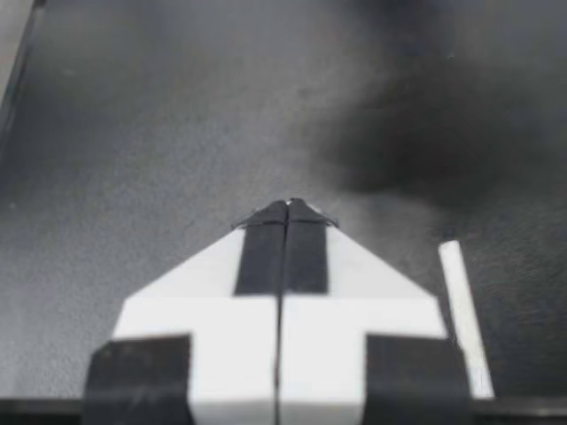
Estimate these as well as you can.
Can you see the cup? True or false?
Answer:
False.
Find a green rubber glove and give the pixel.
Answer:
I can't answer that: there isn't a green rubber glove in the photo.
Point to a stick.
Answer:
(463,313)
